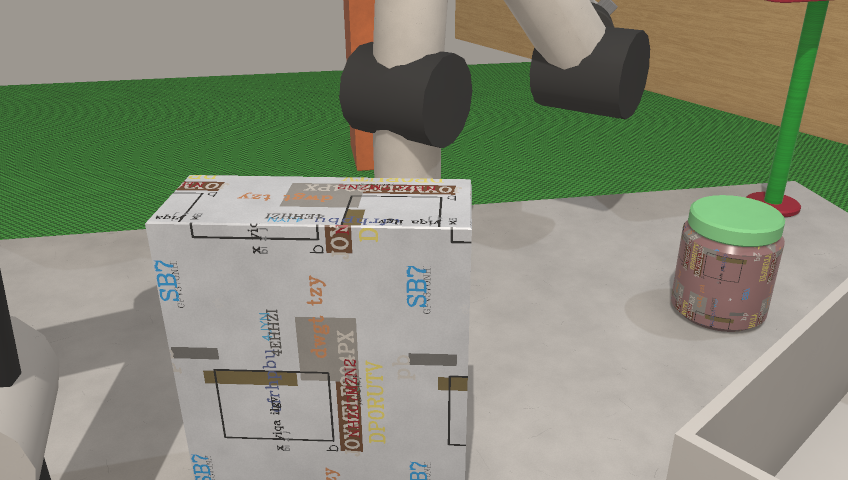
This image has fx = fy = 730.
1. How far away from the viewer does the spot at x=206, y=304 sit? No need to be exact.
37 cm
2. Give me the range from the camera to the jar at pixel x=728, y=262. No need to be exact.
58 cm
3. Is the box at pixel x=318, y=324 or is the spot at x=124, y=229 the farther one from the camera?
the spot at x=124, y=229
4. Which one is more in the foreground, the spot at x=756, y=374 or the spot at x=766, y=215?
the spot at x=756, y=374
5. I need to know: is the spot at x=393, y=439 nearer the camera than the spot at x=477, y=466 is?
yes
